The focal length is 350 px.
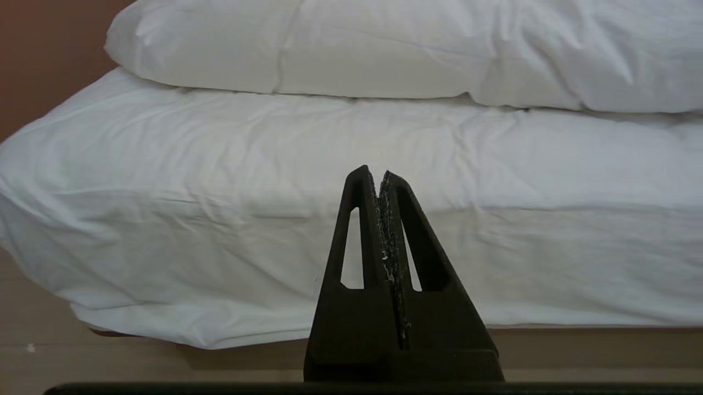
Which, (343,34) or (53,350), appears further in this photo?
(53,350)

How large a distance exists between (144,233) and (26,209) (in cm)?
15.6

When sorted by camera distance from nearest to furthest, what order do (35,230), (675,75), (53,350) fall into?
(675,75), (35,230), (53,350)

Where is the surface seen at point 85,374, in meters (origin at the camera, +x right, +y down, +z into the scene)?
(-0.603, 0.399, 0.799)

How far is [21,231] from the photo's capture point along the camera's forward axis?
49.1 centimetres

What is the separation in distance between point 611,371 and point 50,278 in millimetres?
1116

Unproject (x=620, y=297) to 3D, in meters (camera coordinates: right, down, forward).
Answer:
(0.378, 0.139, 0.494)

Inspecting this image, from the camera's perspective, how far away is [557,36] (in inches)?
17.23

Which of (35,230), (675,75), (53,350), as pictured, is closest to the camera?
(675,75)

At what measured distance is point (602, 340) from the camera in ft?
2.393

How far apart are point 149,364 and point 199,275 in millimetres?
466

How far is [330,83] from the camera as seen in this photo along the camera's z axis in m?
0.557

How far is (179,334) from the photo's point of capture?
1.750 ft

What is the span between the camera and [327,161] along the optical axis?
45.7 centimetres

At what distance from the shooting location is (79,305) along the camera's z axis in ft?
1.847

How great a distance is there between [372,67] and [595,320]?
498 millimetres

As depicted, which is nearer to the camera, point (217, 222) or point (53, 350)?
point (217, 222)

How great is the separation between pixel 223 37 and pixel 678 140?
65.3 centimetres

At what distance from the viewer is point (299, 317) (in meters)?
0.546

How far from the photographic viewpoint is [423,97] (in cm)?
55.1

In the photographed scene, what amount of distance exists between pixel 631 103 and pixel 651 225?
0.168 metres

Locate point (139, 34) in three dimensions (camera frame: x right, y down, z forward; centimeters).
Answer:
(-34.8, -26.9, 57.7)

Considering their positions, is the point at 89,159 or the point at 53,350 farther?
the point at 53,350
